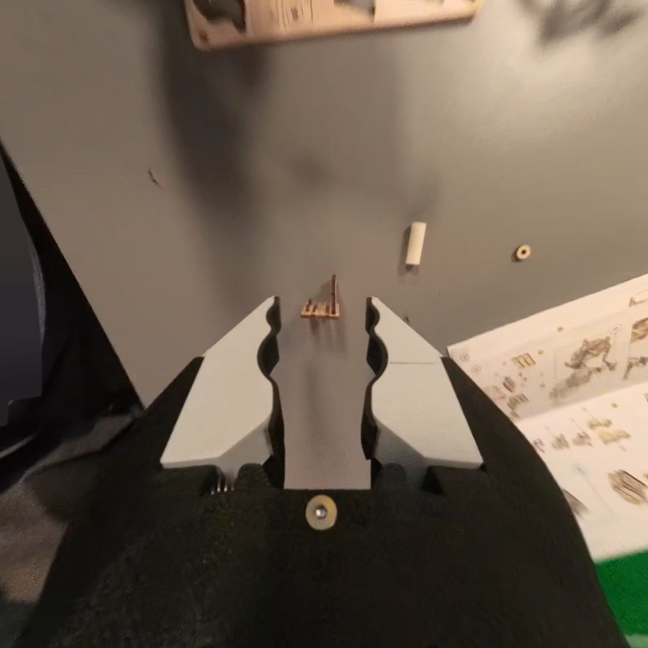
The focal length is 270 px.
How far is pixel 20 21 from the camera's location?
162mm

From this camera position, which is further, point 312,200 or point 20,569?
point 20,569

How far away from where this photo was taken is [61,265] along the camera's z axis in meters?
0.268

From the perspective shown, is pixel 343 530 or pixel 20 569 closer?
pixel 343 530

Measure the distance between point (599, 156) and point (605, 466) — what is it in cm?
21.1

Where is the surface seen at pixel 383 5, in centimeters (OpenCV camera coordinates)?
(3.3, -17.7, 15.1)

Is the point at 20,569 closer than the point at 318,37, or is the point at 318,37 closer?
the point at 318,37

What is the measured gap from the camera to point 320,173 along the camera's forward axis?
18.2cm

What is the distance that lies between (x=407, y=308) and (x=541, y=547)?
170 mm

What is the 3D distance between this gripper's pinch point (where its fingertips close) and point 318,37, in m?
0.154

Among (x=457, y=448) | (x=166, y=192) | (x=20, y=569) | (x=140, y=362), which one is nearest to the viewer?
(x=457, y=448)

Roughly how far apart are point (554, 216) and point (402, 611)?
9.28 inches

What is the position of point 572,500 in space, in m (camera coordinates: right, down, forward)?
(0.173, 0.123, 0.189)

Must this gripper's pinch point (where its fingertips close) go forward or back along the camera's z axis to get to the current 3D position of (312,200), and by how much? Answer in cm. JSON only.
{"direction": "forward", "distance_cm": 3.4}

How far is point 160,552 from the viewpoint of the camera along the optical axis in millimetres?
45

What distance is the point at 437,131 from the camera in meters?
0.172

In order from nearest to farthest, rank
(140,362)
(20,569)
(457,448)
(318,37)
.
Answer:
(457,448), (318,37), (140,362), (20,569)

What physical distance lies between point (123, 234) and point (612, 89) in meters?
0.329

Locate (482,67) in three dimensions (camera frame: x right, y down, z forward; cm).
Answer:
(9.4, -15.2, 16.1)

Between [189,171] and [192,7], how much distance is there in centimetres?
8.3

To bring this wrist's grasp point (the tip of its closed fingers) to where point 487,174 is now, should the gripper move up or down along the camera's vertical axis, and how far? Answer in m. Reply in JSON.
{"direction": "up", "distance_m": 0.085}

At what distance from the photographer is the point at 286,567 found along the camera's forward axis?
0.143 ft

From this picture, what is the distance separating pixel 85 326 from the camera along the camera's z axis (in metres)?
0.296

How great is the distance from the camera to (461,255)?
0.641 feet

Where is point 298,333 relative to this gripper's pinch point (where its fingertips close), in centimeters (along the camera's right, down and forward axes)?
(-2.0, 2.1, 6.4)

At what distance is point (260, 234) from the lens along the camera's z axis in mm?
196

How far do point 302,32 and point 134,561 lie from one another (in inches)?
9.28
